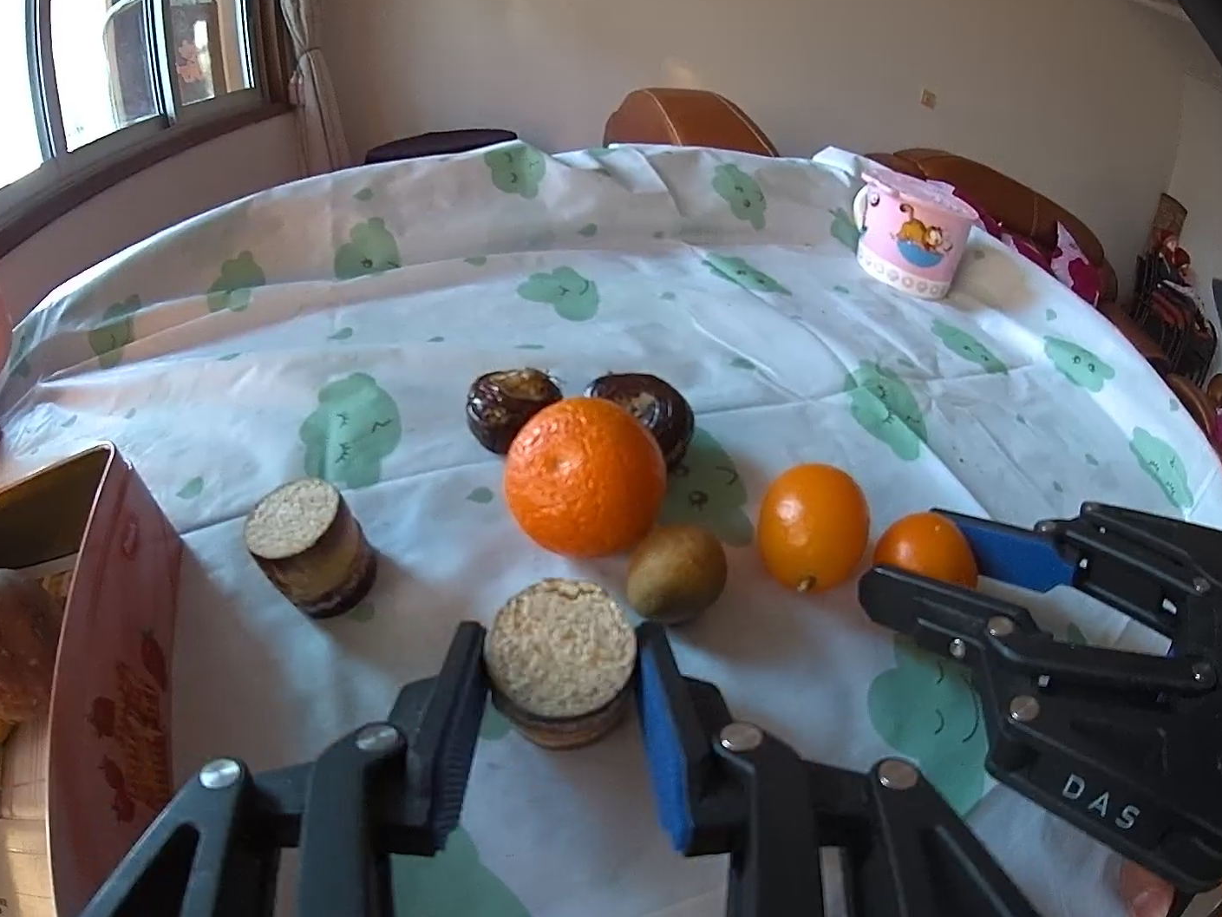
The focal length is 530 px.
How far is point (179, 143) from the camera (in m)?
0.995
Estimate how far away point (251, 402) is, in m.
0.213
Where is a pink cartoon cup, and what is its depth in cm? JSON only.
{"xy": [913, 225], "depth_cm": 28.7}
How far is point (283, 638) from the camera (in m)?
0.138
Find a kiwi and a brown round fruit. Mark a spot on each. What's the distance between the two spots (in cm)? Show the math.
Kiwi: at (677, 570), depth: about 13.2 cm
Brown round fruit: at (504, 397), depth: about 18.3 cm
Difference in the image plane: about 7.3 cm
Depth difference = 18.3 - 13.2 = 5.1 cm
Distance = sqrt(difference in the image plane^2 + depth difference^2) = sqrt(7.3^2 + 5.1^2) = 8.9 cm
